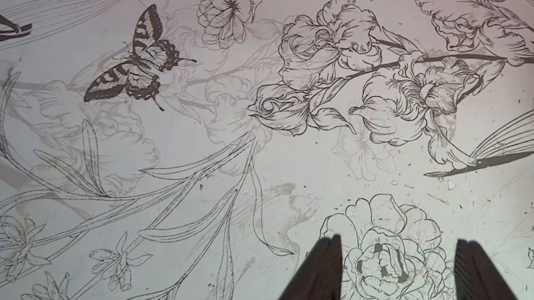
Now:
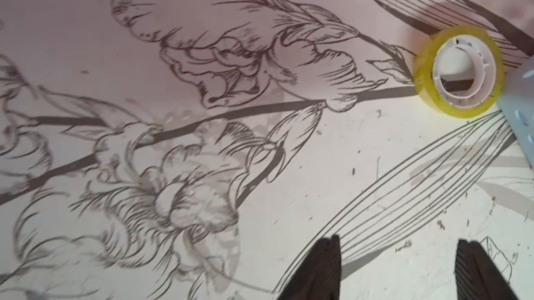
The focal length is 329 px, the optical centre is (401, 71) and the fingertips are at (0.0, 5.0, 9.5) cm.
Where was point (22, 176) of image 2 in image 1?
[370, 64]
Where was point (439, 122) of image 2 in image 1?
out of view
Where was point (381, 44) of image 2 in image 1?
out of view
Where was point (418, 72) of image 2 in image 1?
out of view
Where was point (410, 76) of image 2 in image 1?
out of view
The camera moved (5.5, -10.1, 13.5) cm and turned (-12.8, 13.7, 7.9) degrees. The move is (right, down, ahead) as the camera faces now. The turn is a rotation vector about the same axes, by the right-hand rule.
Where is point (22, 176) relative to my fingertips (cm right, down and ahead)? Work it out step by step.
In image 1: (370, 64)
Lens distortion: small
Without the rotation = (370, 64) rotated by (12.8, -13.7, -7.9) degrees = (279, -3)
Parallax in x = 279 - 22 = 257 px
Pixels from centre = 279 - 401 = -122 px
Depth = (focal length * move right - pixels from centre * move ahead) / parallax = (329 * 5.5 - (-122) * 13.5) / 257 = (1809.5 - (-1647)) / 257 = 3456.5 / 257 = 13.4 cm
Right of the camera ≈ -15.5 cm
Down from the camera ≈ 4.1 cm
From the fingertips = (right, down, depth) - fingertips = (-15.5, 4.1, 13.4) - (0.0, 5.0, 9.5) = (-15.5, -0.9, 3.9) cm
Between the fingers? no
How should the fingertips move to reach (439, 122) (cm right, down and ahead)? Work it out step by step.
In image 1: out of view, so can't triangulate
Depth by eye ≈ 18.3 cm
Right of the camera ≈ 2.1 cm
Down from the camera ≈ 2.6 cm
From the fingertips = (right, down, depth) - fingertips = (2.1, 2.6, 18.3) - (0.0, 5.0, 9.5) = (2.1, -2.4, 8.8) cm
Between the fingers? no
